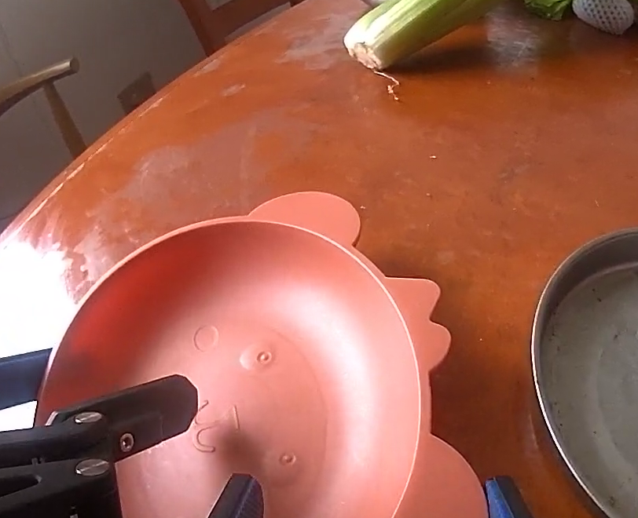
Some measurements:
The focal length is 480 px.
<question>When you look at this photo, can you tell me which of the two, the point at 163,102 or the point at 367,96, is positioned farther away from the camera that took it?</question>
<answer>The point at 163,102.</answer>
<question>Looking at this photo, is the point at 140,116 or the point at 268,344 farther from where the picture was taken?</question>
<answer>The point at 140,116.</answer>
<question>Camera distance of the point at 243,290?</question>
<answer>About 19.0 centimeters.</answer>
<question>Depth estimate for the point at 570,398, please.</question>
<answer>About 14.4 centimeters.</answer>
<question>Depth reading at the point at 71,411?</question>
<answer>About 10.9 centimeters.</answer>
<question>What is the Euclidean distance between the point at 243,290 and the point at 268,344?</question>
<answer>About 2.5 centimeters.</answer>
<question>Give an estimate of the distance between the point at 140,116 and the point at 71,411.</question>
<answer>About 31.2 centimeters.</answer>
